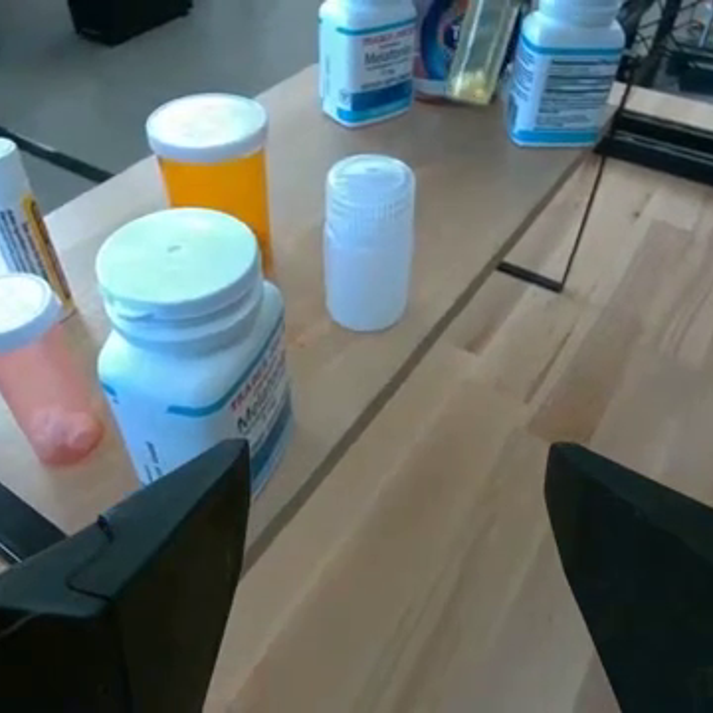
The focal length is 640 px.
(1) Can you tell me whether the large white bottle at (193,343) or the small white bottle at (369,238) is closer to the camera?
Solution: Depth-wise, of the large white bottle at (193,343) and the small white bottle at (369,238), the nearer is the large white bottle.
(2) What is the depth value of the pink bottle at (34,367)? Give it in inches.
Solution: Measured from the camera, the pink bottle at (34,367) is 7.2 in away.
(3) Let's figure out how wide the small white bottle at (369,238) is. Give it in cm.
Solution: The width across the small white bottle at (369,238) works out to 3.3 cm.
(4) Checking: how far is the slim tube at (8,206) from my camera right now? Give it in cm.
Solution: The slim tube at (8,206) appears at a camera distance of 22.0 cm.
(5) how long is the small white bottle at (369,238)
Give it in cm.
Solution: The true length of the small white bottle at (369,238), not its pixel size, is 6.7 cm.
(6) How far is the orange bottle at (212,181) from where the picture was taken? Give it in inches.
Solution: The z-distance from the camera to the orange bottle at (212,181) is 9.5 in.
